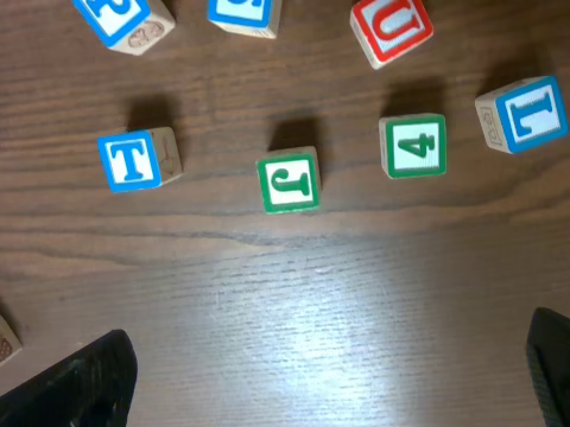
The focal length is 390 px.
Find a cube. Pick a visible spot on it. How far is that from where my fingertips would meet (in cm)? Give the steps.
Where the fingertips would meet: pixel (318, 353), depth ≈ 9.5 cm
Cube: pixel (521, 112), depth ≈ 18.9 cm
Ahead = object depth - fingertip depth = 18.9 - 9.5 = 9.4 cm
Right of the fingertips ≈ 10.0 cm
Down from the fingertips ≈ -8.4 cm
Total distance = √(ahead² + right² + down²) = √(9.4² + 10.0² + (-8.4)²) = 16.1 cm
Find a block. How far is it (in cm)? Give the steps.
Position in the image: (139, 154)
Opposite edges: (104, 167), (179, 154)
Span in pixels = √((179 - 104)² + (167 - 154)²) = 76 px
True span ≈ 4.0 cm
Distance from the camera = focal length · true span / span in pixels = 390 · 4.0 / 76 = 20.5 cm
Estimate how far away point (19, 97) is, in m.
0.23
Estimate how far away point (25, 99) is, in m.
0.23
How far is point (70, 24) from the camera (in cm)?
21.6
